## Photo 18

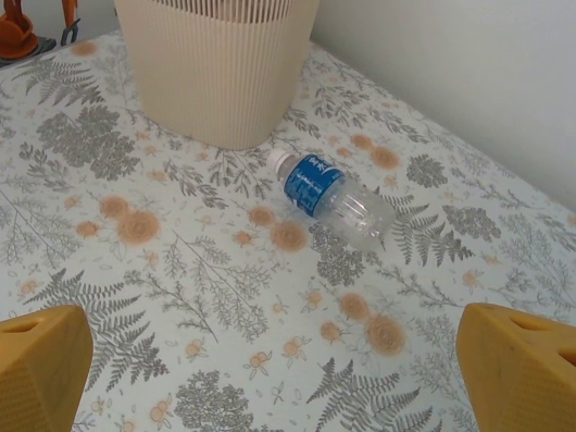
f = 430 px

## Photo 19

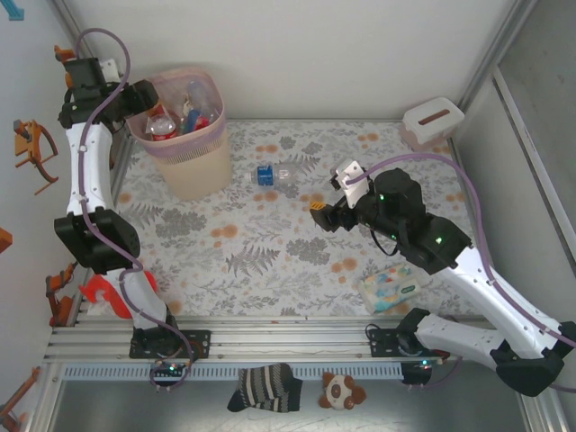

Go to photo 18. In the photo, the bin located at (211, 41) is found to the left of the gripper.
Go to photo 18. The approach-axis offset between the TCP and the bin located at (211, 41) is thirty-nine centimetres.
